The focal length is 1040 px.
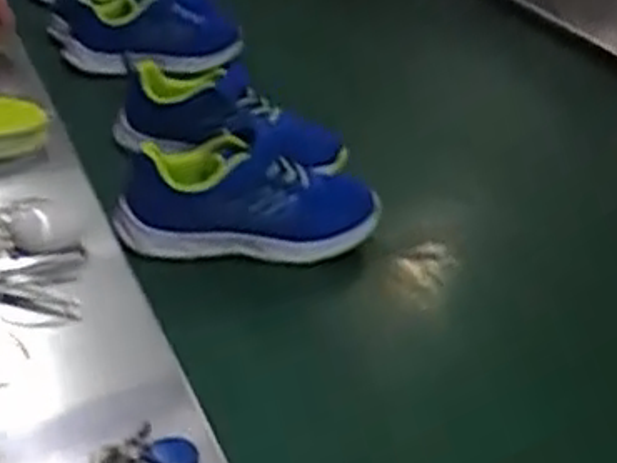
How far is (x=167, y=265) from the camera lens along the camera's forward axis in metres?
0.816

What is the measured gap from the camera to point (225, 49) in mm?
1216

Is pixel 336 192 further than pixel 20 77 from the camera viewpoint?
No

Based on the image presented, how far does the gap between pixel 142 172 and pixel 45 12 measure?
1.865ft

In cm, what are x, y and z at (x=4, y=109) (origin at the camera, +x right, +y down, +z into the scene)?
(-26.6, -10.7, 88.9)

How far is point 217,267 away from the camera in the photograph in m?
0.823

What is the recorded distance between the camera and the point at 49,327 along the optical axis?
665 mm

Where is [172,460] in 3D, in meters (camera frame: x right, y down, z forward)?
(-0.074, 0.125, 0.566)

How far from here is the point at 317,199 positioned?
85.0 cm

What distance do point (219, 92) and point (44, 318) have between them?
33.3cm

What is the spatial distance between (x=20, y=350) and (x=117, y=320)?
0.214 ft

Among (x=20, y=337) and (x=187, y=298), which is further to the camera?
(x=187, y=298)

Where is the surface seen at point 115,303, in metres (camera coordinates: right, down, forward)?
(-0.128, 0.048, 0.681)

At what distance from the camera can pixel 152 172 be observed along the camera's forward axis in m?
0.812

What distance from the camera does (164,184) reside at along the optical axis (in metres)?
0.814

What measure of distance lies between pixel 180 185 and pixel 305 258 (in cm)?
11.8

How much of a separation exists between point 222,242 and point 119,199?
0.092 m

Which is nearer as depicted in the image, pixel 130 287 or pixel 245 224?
pixel 130 287

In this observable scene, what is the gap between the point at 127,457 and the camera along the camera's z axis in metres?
0.557

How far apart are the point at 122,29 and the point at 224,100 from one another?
269 millimetres

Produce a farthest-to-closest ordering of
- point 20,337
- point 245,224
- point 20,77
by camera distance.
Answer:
1. point 20,77
2. point 245,224
3. point 20,337

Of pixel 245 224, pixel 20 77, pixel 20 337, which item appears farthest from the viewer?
pixel 20 77

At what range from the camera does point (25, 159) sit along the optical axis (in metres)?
0.871
